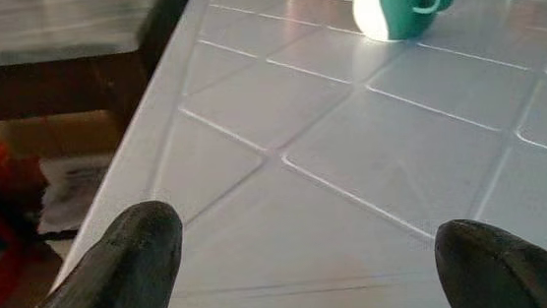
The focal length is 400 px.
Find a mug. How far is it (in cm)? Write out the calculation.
Pixel: (397, 1)
Edge pixels: (353, 4), (451, 4)
Size in pixels = 451 − 353 = 98 px
Actual size ≈ 8.3 cm
Depth = focal length × actual size ÷ size in pixels = 400 × 8.3 ÷ 98 = 33.9 cm
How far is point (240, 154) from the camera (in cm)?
22.8
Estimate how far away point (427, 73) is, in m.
0.30
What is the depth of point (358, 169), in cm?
21.0
